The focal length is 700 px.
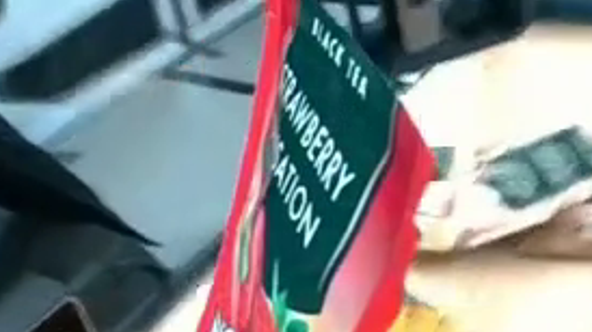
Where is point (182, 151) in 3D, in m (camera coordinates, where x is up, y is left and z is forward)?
(0.041, 0.341, 2.080)

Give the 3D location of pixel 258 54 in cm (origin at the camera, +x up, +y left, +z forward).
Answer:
(39.3, 14.7, 258.4)

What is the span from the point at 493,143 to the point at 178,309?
0.206 m

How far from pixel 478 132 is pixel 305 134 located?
365mm

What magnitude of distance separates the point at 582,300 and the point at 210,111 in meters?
2.013

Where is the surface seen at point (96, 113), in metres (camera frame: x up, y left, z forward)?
(0.184, 0.690, 2.378)

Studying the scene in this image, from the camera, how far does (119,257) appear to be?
32.5 cm

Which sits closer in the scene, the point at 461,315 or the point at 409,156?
the point at 409,156

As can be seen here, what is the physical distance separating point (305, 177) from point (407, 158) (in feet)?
0.054

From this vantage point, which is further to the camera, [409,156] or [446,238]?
[446,238]

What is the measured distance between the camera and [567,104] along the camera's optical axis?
0.451 m

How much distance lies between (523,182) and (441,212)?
41mm

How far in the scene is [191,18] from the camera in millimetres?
2799

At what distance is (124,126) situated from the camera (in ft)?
7.436

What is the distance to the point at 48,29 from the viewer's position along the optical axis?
2300 mm

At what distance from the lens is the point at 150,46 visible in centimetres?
266.2

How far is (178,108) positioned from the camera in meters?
2.322

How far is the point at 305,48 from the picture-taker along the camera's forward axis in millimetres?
92

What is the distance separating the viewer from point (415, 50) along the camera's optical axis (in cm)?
19.4

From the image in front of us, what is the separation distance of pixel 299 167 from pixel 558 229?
284 mm

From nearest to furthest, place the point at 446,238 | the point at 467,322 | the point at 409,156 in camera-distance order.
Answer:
the point at 409,156
the point at 467,322
the point at 446,238

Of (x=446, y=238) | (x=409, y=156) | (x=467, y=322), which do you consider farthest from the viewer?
(x=446, y=238)
